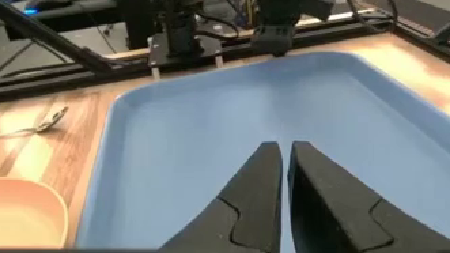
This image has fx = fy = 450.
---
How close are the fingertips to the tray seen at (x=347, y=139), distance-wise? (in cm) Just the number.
34.3
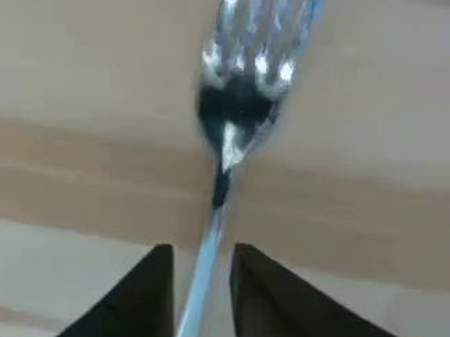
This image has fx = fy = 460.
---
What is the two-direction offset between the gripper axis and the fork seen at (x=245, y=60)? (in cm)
right by 1.3, then up by 4.5
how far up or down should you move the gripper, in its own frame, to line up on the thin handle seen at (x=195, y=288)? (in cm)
down by 3.1
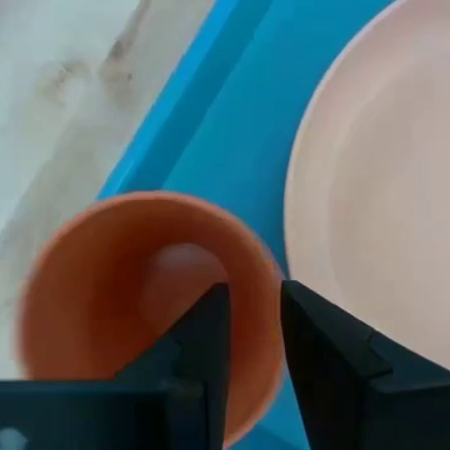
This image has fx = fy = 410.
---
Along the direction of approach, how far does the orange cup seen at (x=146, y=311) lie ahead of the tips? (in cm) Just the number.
4.5
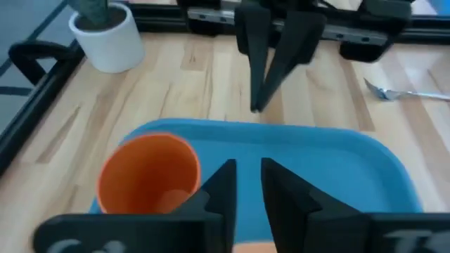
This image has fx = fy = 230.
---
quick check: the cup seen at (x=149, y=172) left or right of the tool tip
left
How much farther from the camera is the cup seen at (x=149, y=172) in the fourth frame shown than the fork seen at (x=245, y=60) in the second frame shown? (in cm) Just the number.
9.0
